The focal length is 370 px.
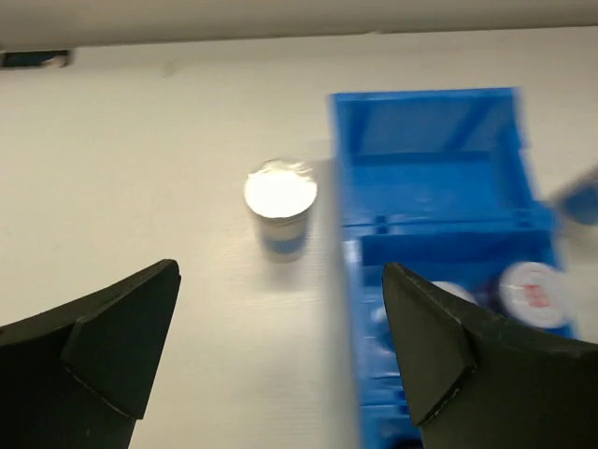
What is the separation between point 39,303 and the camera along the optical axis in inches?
16.90

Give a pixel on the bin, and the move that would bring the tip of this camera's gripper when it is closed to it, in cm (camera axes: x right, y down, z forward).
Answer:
(439, 187), offset (19.8, -6.9, 32.7)

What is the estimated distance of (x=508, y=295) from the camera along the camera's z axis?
13.14 inches

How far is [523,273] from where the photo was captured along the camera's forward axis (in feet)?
1.12

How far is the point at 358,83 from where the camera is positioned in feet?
1.75

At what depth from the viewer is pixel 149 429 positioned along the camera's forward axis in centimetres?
38.5

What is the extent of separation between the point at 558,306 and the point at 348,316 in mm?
202

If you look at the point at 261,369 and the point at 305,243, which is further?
the point at 305,243

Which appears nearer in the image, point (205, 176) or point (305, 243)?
point (305, 243)

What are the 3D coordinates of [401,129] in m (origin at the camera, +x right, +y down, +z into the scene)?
(0.133, -0.120, 0.446)

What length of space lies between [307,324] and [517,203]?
28.7 centimetres

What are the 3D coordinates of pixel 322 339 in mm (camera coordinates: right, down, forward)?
(35, 126, 416)

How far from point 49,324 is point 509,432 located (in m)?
0.10

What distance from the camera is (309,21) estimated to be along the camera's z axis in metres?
0.56

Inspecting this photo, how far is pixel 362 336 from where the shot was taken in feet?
1.02

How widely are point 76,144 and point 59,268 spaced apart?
6.91 inches

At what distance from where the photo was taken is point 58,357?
0.08m

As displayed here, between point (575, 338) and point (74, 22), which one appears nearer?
point (575, 338)
